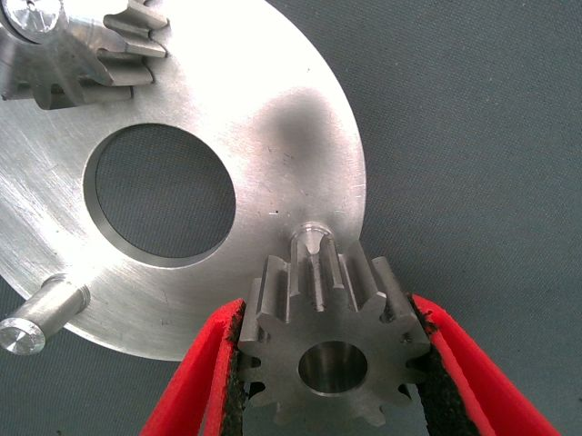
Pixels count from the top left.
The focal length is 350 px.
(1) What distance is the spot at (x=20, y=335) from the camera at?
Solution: Around 10.2 centimetres.
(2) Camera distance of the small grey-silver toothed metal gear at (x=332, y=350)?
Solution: The camera is 8.3 centimetres from the small grey-silver toothed metal gear at (x=332, y=350).
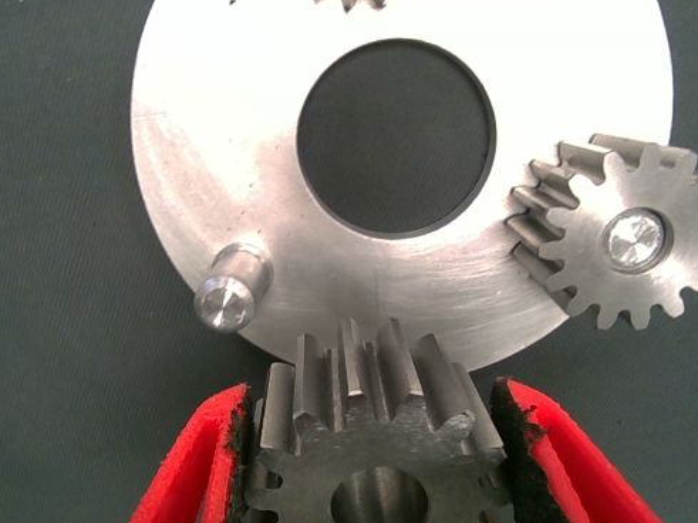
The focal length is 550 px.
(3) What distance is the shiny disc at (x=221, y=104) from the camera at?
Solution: Around 13.3 centimetres.
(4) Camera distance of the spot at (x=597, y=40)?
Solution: The camera is 13.0 centimetres from the spot at (x=597, y=40).
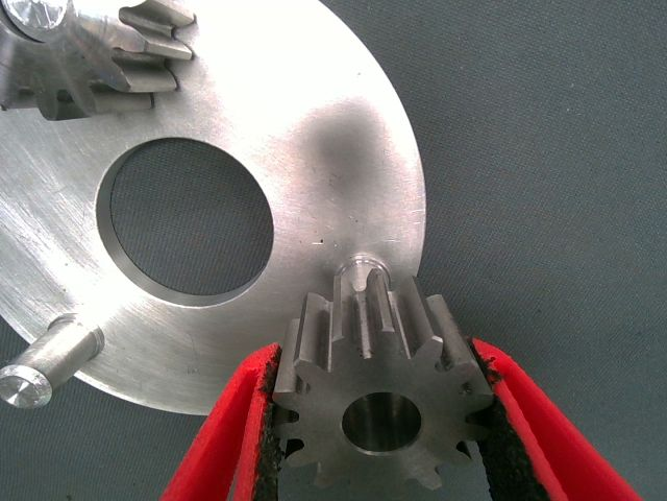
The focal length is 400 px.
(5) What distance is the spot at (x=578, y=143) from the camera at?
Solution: Around 10.9 centimetres.
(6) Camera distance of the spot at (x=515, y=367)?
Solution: The camera is 7.6 centimetres from the spot at (x=515, y=367).
